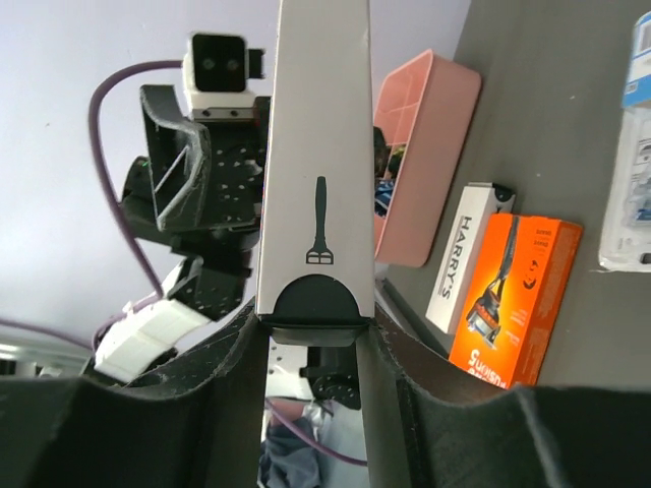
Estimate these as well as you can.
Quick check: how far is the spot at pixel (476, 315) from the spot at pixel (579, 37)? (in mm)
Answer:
288
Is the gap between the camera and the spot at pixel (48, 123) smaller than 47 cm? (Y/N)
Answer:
N
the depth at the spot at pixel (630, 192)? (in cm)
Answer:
28.9
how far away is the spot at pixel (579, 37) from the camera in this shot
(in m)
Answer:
0.379
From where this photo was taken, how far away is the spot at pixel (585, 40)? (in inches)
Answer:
14.6
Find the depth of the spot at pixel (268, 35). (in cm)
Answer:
68.6
